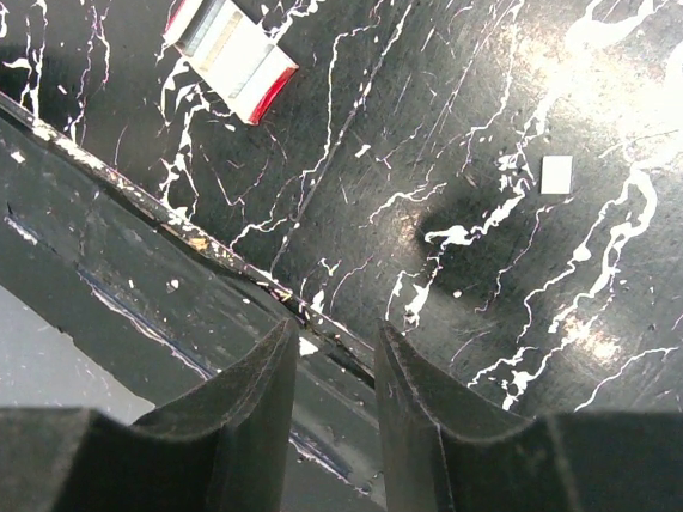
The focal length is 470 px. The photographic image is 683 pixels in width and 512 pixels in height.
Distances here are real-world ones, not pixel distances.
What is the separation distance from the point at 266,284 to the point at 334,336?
5.0 centimetres

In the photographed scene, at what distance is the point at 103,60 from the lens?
0.917 feet

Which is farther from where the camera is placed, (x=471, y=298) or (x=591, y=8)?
(x=471, y=298)

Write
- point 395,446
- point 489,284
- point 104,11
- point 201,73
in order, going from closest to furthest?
point 395,446 < point 489,284 < point 201,73 < point 104,11

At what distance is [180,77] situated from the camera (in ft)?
0.868

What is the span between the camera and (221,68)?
24.8 centimetres

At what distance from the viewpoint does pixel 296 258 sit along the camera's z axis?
0.866 ft

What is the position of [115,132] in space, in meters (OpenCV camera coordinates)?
(-0.139, -0.076, 0.288)

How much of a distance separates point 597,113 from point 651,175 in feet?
0.114

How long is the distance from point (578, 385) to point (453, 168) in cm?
12.2

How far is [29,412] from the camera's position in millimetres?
33

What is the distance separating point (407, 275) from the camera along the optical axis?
24.4cm

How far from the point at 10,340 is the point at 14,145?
0.507 ft

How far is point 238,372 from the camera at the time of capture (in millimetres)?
98

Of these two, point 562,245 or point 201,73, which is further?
point 201,73

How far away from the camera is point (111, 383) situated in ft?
1.106

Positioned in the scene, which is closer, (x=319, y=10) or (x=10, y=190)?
(x=319, y=10)

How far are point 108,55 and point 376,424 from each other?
0.269m

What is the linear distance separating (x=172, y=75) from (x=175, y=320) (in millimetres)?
150

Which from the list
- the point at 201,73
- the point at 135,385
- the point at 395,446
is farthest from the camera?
the point at 135,385

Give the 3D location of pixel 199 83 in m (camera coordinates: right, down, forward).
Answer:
(-0.079, -0.096, 0.262)

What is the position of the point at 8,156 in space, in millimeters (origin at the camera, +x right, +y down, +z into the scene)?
(-234, -70, 328)

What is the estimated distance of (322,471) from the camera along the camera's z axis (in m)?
0.290
